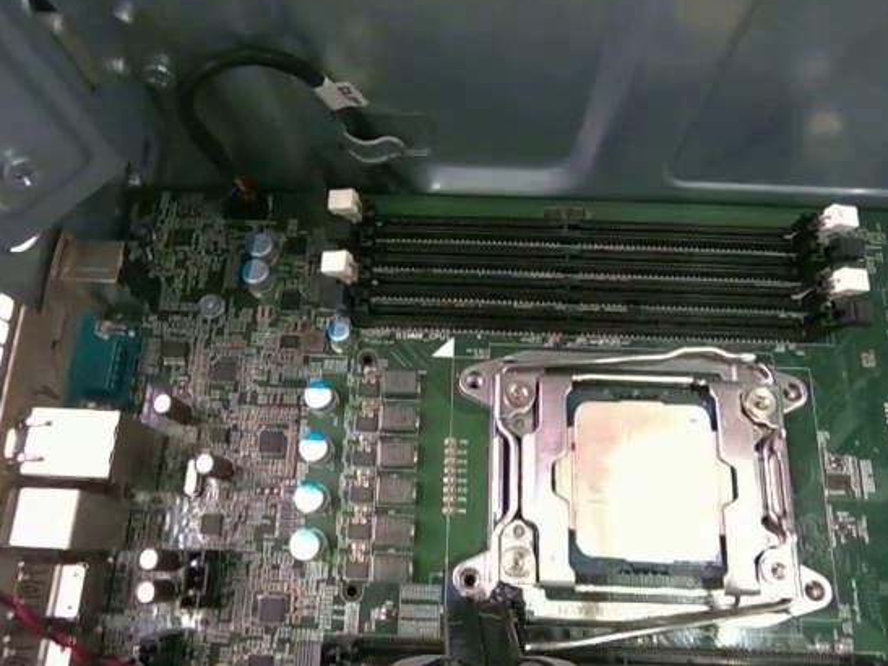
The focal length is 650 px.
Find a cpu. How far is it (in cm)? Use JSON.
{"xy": [646, 475], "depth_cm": 17.8}
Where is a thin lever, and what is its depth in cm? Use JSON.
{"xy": [635, 631], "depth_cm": 17.3}
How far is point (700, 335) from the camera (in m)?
0.196
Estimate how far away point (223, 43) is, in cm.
15.5
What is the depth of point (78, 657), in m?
0.145
